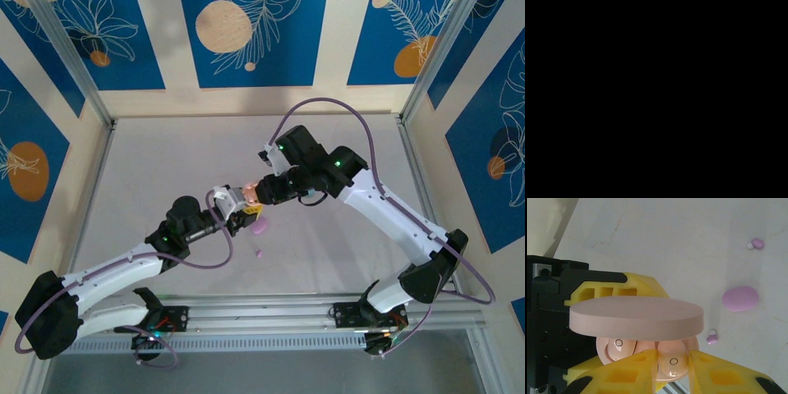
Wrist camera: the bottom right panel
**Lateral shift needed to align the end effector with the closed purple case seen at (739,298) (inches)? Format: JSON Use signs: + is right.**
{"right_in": 4.6}

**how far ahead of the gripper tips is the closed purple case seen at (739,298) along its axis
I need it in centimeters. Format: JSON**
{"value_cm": 19.9}

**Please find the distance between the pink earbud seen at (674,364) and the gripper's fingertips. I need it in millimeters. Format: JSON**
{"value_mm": 6}

